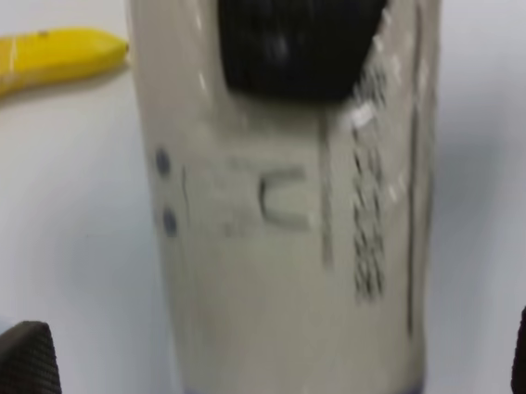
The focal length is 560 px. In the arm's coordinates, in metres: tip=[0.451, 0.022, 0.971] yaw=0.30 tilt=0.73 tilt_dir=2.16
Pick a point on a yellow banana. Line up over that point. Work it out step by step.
Yellow banana: at (11, 64)
Going straight down, the gripper lands at: (372, 373)
Offset right in the picture ≈ -0.214 m
Offset up in the picture ≈ 0.202 m
Picture right, in the arm's axes = (cos(yaw), sin(yaw)) = (cos(0.30), sin(0.30)) = (0.955, 0.296)
Picture up, in the arm's axes = (-sin(yaw), cos(yaw)) = (-0.296, 0.955)
Move = offset right · picture right + offset up · picture up = -0.214 · (0.955, 0.296) + 0.202 · (-0.296, 0.955) = (-0.264, 0.130) m
Goal = tip + move = (0.451, 0.022) + (-0.264, 0.130) = (0.187, 0.152) m
Distance to move = √((-0.264)² + 0.130²) = 0.294 m
Already lined up (within 0.02 m)? 0.294 ≥ 0.02, so no
